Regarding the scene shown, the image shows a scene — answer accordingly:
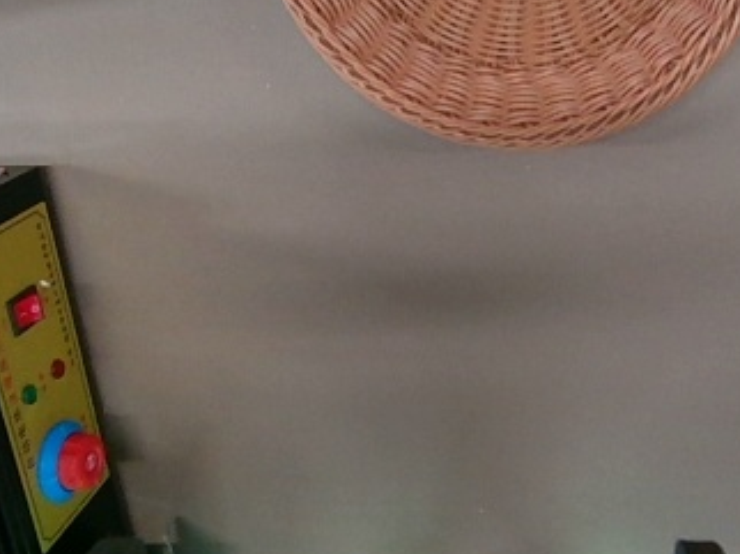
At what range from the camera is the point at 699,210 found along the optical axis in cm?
56.1

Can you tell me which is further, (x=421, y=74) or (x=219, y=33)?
(x=219, y=33)

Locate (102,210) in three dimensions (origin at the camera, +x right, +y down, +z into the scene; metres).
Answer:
(-0.189, -0.048, 0.665)

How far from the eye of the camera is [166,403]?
72.2cm

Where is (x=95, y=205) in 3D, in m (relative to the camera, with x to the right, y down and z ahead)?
(-0.193, -0.051, 0.664)

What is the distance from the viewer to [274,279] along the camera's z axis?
65.5 cm

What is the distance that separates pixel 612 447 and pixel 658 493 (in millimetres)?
54

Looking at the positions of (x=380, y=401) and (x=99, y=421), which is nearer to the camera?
(x=380, y=401)

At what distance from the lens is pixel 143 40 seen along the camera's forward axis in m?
0.606

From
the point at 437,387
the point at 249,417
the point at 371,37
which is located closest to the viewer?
the point at 371,37

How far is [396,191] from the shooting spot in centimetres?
60.7

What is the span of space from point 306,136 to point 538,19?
0.174m

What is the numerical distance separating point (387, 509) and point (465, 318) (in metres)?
0.185

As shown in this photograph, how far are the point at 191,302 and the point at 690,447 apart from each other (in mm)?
382

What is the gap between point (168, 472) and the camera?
749mm

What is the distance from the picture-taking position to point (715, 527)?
2.146ft

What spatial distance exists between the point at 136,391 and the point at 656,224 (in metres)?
0.418

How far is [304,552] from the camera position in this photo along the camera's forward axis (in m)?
0.753

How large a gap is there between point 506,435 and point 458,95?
266mm

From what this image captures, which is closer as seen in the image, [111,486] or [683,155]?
[683,155]

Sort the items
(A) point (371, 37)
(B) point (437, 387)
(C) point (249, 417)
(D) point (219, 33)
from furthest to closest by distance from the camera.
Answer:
1. (C) point (249, 417)
2. (B) point (437, 387)
3. (D) point (219, 33)
4. (A) point (371, 37)

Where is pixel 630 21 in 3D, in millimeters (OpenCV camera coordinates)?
(156, -153, 518)

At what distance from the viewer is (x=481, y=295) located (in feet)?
2.043
